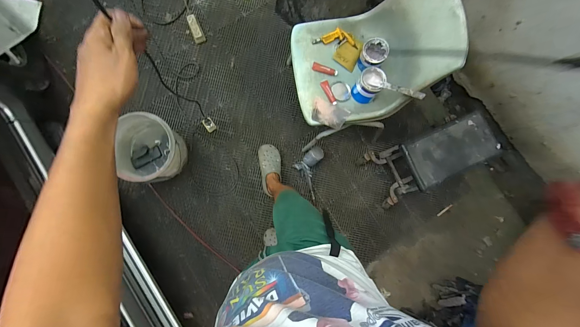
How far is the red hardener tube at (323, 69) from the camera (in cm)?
109.8
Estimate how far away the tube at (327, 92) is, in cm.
109.5
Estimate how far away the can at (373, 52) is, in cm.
107.9
